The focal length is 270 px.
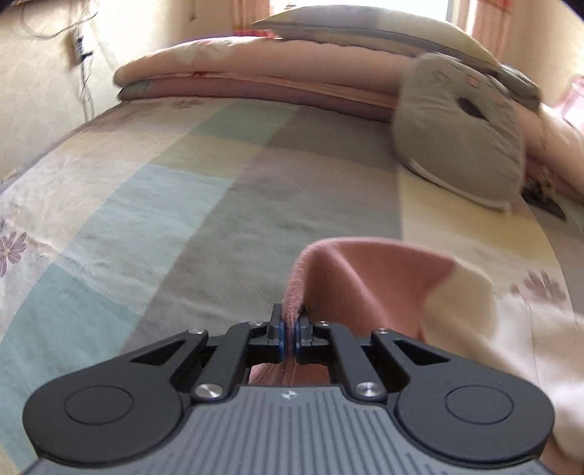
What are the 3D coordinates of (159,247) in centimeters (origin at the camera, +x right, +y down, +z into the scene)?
(-14.3, 0.2, 27.6)

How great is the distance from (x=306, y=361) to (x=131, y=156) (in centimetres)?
49.1

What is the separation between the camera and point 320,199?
0.354 meters

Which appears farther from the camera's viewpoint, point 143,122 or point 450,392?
point 143,122

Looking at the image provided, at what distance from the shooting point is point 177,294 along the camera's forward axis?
23.8 cm

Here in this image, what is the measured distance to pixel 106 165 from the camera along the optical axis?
403mm

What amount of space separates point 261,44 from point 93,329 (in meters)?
0.725

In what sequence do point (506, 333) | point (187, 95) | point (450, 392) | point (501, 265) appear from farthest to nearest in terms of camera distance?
point (187, 95) > point (501, 265) > point (506, 333) > point (450, 392)

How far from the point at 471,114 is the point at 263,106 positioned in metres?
0.494

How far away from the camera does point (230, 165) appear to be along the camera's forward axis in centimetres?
40.4

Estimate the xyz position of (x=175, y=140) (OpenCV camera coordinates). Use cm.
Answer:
(-22.2, -20.6, 46.9)

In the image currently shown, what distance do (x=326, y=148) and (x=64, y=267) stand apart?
45.2cm

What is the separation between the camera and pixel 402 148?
433 mm

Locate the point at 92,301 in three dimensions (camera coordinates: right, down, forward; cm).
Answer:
(-20.0, 5.6, 21.9)

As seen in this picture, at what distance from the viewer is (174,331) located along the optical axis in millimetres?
211

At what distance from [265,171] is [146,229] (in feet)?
0.631

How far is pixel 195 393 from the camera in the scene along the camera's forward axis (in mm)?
57

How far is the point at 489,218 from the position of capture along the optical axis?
1.210ft

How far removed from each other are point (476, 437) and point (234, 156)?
1.476ft

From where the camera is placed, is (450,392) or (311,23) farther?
(311,23)

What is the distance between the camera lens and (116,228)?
29.3 cm

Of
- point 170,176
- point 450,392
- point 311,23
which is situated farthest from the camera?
point 311,23

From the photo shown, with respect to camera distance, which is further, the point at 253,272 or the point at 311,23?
the point at 311,23
